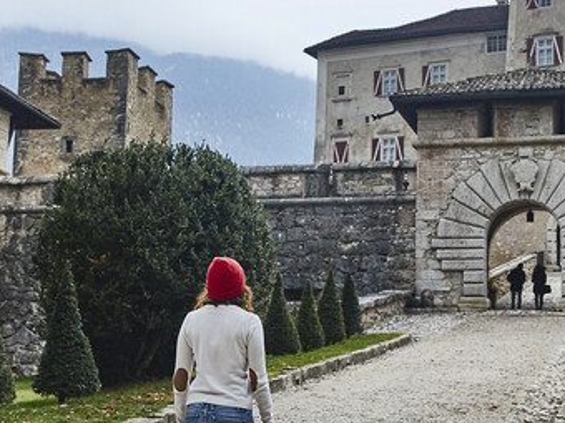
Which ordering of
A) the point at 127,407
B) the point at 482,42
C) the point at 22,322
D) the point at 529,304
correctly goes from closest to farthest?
1. the point at 127,407
2. the point at 22,322
3. the point at 529,304
4. the point at 482,42

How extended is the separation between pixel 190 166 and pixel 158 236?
142cm

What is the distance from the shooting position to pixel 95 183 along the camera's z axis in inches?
583

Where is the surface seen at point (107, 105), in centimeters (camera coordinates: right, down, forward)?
(-727, -438, 4201)

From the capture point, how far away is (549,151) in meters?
25.3

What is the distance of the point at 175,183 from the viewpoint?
1478cm

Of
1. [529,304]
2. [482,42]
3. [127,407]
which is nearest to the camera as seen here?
[127,407]

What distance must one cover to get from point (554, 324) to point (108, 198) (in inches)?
439

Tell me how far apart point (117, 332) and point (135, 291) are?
0.67 metres

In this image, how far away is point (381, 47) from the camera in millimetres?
46502

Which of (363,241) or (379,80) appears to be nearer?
(363,241)

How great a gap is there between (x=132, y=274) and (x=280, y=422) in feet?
14.5

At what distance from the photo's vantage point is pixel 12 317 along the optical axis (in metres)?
25.0

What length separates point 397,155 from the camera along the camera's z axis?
4404 cm

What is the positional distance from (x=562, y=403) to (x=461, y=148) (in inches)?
599

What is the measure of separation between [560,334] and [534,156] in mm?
7041

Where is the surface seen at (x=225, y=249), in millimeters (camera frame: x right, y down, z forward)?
(-840, 569, 14710)

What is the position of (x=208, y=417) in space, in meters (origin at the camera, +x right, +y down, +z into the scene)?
(-0.37, 1.04, 5.01)

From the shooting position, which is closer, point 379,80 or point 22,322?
point 22,322

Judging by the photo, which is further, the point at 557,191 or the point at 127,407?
the point at 557,191

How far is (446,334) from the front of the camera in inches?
791

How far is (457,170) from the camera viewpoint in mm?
25882

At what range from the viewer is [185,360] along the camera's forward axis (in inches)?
208
